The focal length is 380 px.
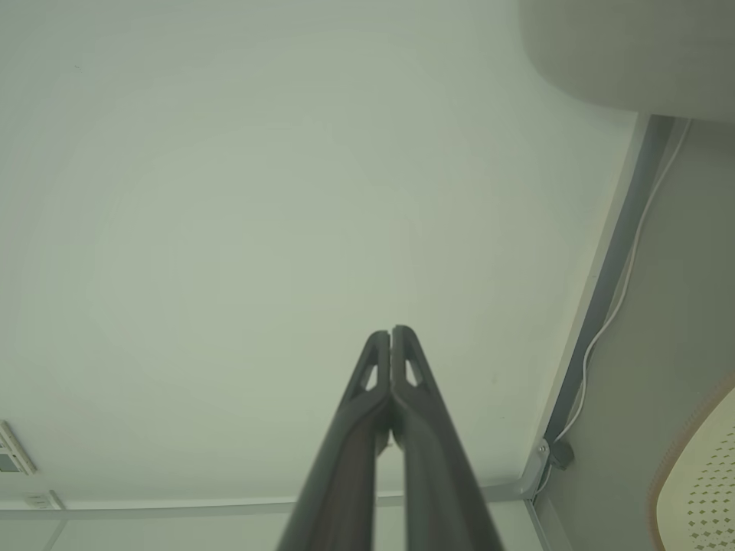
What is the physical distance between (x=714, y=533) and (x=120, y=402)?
1031mm

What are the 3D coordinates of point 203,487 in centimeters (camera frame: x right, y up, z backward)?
(-41.2, -52.9, -91.3)

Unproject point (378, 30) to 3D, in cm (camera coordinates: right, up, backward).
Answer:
(1.5, 34.1, -54.7)

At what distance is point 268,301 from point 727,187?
2.440 ft

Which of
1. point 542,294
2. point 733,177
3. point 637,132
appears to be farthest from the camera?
point 542,294

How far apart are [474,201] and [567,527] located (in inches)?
32.80

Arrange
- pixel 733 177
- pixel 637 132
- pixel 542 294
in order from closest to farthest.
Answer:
pixel 733 177
pixel 637 132
pixel 542 294

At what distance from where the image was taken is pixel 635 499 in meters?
0.631

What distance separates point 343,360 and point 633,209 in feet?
2.036

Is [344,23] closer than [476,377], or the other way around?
[344,23]

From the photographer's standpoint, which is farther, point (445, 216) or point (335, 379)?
point (335, 379)

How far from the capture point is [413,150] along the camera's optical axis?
0.615 m

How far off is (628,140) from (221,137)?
66.3 cm

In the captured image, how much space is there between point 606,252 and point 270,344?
0.676m

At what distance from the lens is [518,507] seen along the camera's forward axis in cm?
94.4

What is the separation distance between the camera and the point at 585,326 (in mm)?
765

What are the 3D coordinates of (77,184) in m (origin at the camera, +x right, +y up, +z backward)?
(-0.454, 0.142, -0.612)

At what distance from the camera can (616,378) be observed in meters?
0.708

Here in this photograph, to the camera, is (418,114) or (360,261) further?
(360,261)

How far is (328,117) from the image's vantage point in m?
0.589

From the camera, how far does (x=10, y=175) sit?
23.66 inches

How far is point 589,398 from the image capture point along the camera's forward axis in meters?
0.794

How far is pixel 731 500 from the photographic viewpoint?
1.310 feet
